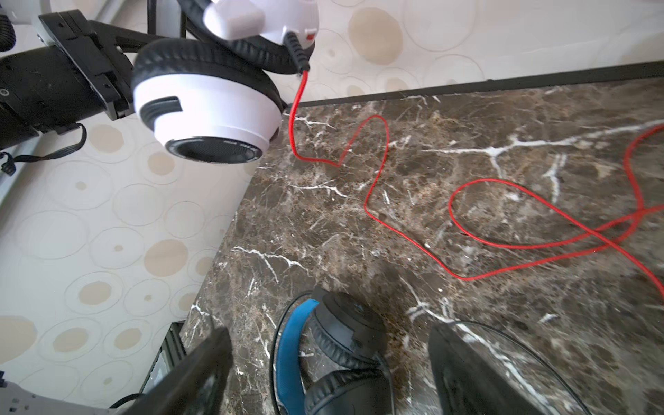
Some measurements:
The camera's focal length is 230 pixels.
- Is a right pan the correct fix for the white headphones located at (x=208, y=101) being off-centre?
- no
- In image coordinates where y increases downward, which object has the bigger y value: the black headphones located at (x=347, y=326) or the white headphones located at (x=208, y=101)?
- the black headphones
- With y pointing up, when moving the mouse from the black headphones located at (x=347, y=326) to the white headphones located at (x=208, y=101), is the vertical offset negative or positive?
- positive
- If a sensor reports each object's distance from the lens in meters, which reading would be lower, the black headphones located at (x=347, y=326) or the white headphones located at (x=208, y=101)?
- the white headphones
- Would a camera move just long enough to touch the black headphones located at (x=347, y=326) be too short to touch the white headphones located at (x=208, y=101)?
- no
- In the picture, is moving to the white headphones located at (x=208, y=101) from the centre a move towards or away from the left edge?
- towards
